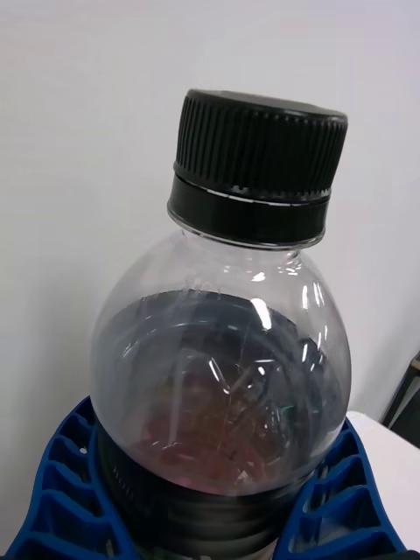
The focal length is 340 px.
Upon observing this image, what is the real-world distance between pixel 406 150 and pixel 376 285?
0.187 metres

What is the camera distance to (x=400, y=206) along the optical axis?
40.8cm

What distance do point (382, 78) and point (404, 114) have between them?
0.068 metres

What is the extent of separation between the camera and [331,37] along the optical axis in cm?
21.4

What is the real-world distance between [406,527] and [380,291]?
0.350m

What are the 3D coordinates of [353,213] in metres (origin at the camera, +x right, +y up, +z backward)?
(0.139, 0.066, -0.329)

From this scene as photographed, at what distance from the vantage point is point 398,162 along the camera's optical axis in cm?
35.3

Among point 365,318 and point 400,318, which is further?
point 400,318

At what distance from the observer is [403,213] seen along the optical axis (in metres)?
0.431

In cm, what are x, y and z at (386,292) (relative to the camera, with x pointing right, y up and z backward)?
(26.9, -1.6, -51.8)

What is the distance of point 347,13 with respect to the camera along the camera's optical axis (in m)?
0.217

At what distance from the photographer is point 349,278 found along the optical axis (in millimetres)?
392

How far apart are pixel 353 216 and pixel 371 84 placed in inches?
4.47

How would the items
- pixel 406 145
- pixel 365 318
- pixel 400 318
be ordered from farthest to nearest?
pixel 400 318
pixel 365 318
pixel 406 145

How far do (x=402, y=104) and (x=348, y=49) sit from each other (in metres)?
0.115

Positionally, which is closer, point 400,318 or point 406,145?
point 406,145

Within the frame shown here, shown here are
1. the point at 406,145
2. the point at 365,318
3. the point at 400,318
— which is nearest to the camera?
the point at 406,145

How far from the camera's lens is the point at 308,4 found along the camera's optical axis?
0.195 meters

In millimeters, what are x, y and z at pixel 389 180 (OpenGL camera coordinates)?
(188, 105, -355)

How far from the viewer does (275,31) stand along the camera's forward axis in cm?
18.7

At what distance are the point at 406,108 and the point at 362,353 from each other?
1.230 feet

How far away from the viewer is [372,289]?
0.463 m
